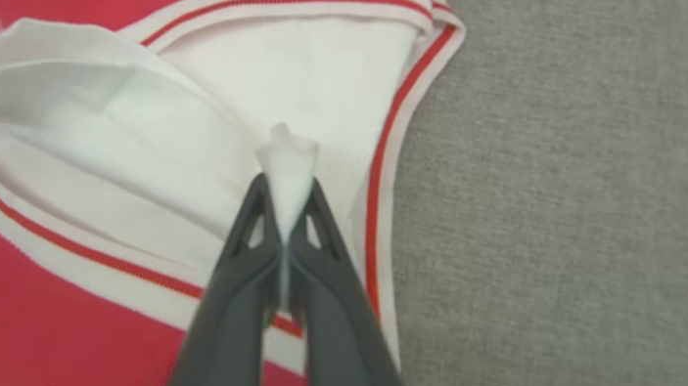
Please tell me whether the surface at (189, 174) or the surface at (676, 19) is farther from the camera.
surface at (676, 19)

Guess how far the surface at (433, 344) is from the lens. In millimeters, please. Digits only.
147

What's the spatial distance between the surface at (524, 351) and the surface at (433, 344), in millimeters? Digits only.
26

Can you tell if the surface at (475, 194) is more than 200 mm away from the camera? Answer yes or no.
no

